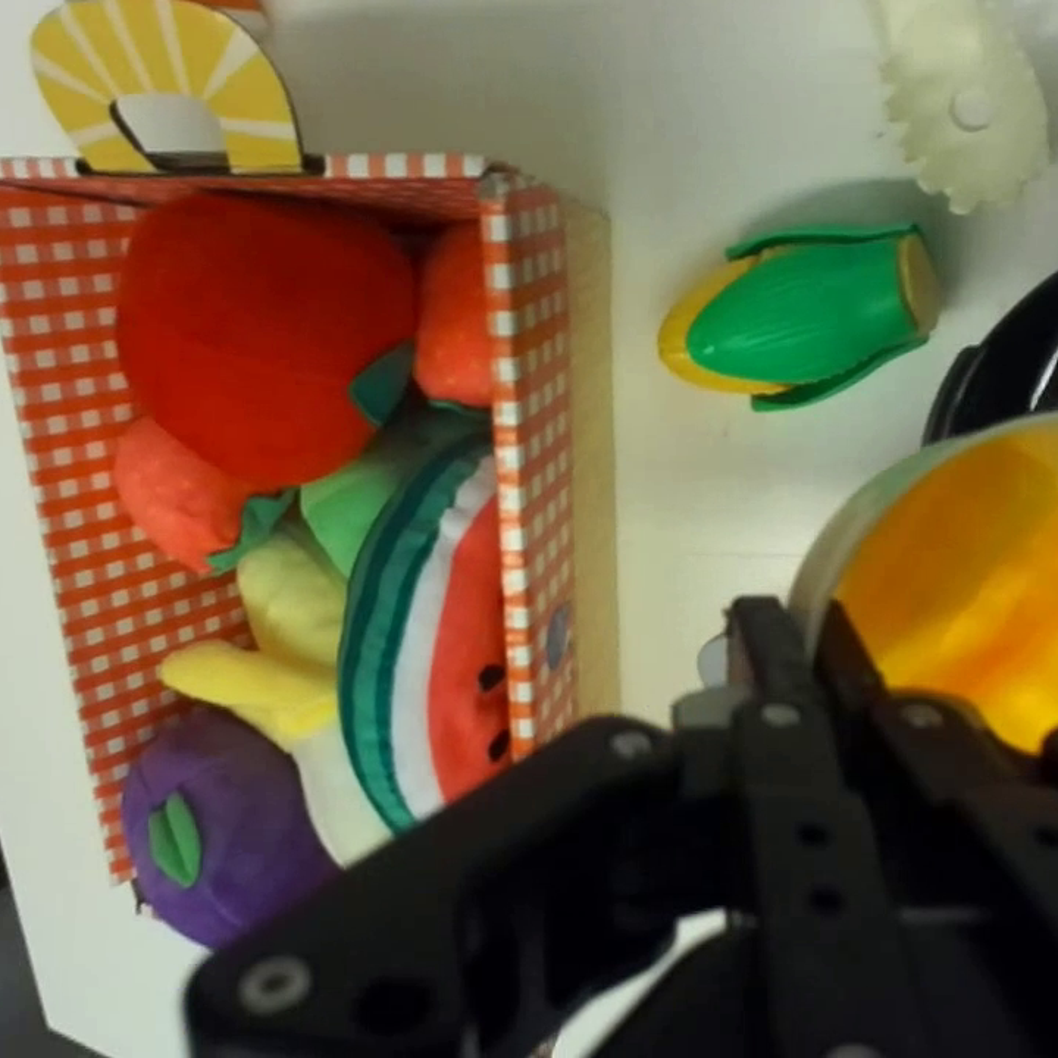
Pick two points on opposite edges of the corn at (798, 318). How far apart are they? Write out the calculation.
Physical span ≈ 4.7 cm
Edges: (775, 233), (821, 399)
Span in pixels = √((821 - 775)² + (399 - 233)²) = 172 px
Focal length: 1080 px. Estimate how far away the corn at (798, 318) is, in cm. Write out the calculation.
Depth = focal length × physical span / span in pixels = 1080 × 4.7 / 172 = 29.5 cm
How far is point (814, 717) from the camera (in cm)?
12.7
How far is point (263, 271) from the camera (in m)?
0.277
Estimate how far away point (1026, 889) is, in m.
0.091
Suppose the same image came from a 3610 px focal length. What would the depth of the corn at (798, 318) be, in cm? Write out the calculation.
Depth = focal length × physical span / span in pixels = 3610 × 4.7 / 172 = 98.6 cm
